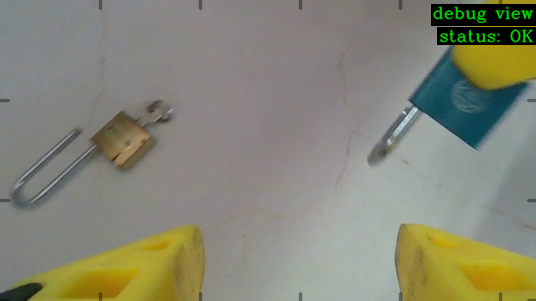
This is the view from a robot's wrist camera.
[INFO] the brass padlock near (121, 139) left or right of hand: left
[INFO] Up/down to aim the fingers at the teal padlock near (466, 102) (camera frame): up
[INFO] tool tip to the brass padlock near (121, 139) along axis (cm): 11.4
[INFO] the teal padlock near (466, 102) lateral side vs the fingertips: right
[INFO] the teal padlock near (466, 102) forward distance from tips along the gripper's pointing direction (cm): 2.7
